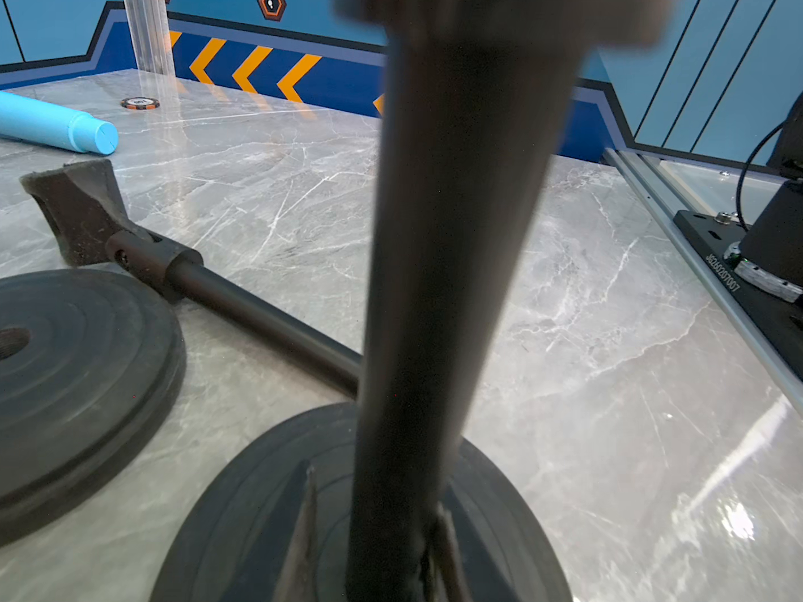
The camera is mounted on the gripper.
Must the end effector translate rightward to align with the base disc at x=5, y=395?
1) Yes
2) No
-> 2)
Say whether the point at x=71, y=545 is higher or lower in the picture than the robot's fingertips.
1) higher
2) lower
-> 2)
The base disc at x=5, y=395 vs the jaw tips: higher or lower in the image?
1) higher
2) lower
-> 1)
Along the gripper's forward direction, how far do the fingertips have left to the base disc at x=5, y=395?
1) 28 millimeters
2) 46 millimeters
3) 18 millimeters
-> 1)
